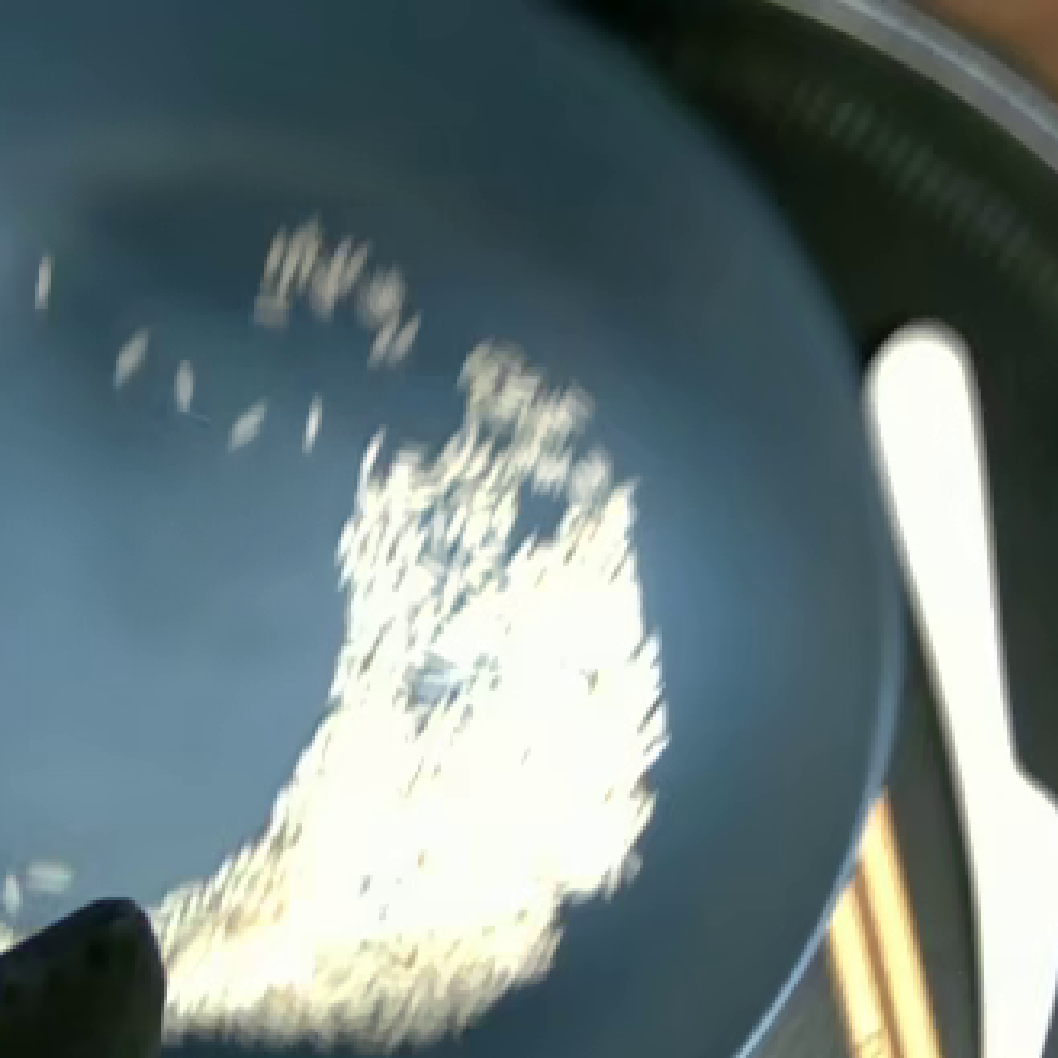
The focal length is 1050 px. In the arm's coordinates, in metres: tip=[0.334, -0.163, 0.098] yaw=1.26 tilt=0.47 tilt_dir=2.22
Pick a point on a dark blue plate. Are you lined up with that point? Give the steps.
Dark blue plate: at (78, 483)
Going straight down, the gripper lands at: (470, 722)
Gap right in the image ≈ -0.064 m
Gap up in the image ≈ 0.042 m
Image right, in the arm's axes = (cos(yaw), sin(yaw)) = (cos(1.26), sin(1.26)) = (0.306, 0.952)
Image up, in the arm's axes = (-sin(yaw), cos(yaw)) = (-0.952, 0.306)
Move = gap right × image right + gap up × image up = -0.064 × (0.306, 0.952) + 0.042 × (-0.952, 0.306) = (-0.060, -0.048) m
Goal = tip + move = (0.334, -0.163) + (-0.060, -0.048) = (0.274, -0.211) m
Length of the move = √((-0.060)² + (-0.048)²) = 0.077 m
Lined up (within 0.02 m)? 0.077 ≥ 0.02, so no
